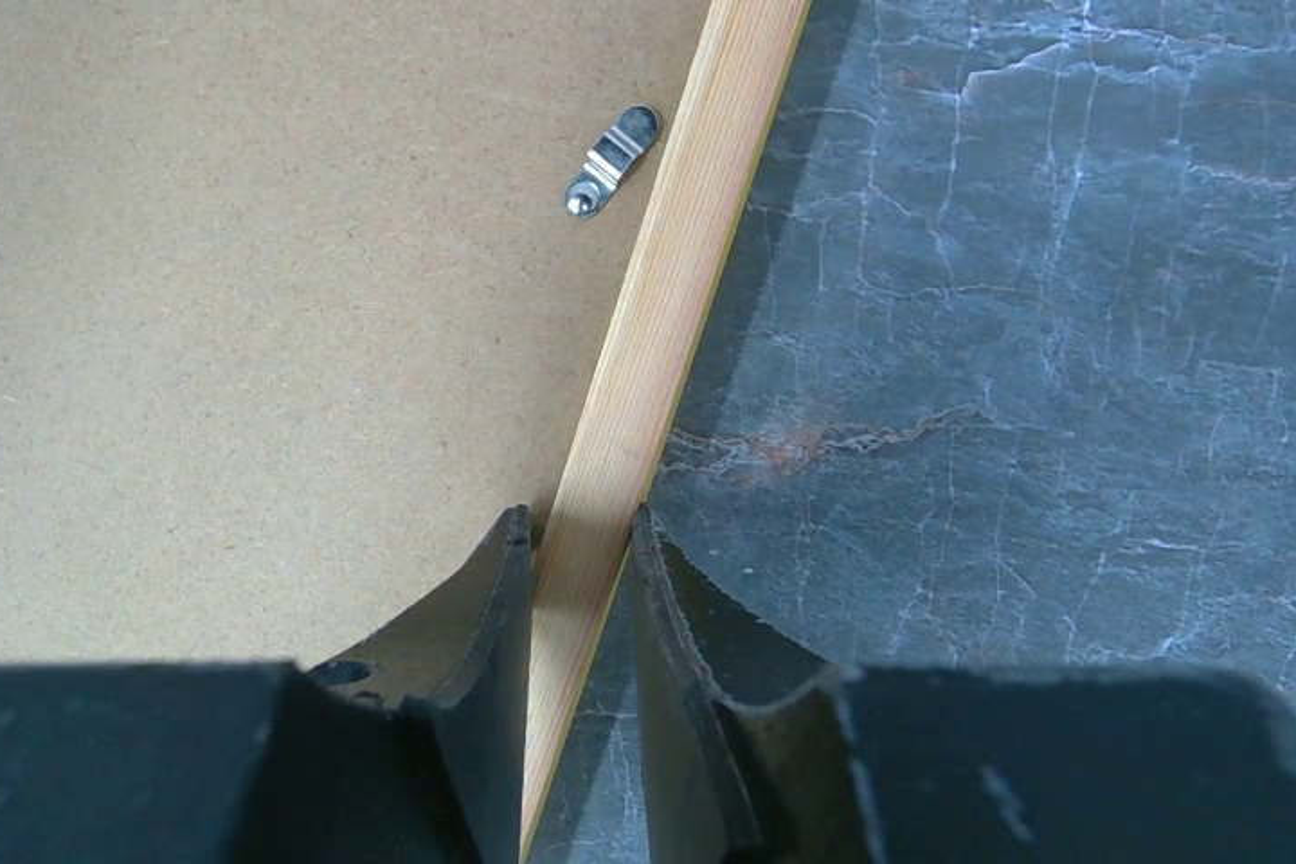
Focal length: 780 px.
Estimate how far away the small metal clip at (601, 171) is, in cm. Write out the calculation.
Actual size ≈ 2.5 cm
Endpoints: (570, 212), (651, 108)
Size in the image = √((651 - 570)² + (212 - 108)²) = 132 px
Distance = focal length · actual size / size in the image = 780 · 2.5 / 132 = 14.8 cm
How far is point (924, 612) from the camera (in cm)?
15.3
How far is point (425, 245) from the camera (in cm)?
16.2
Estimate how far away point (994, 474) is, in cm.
14.8
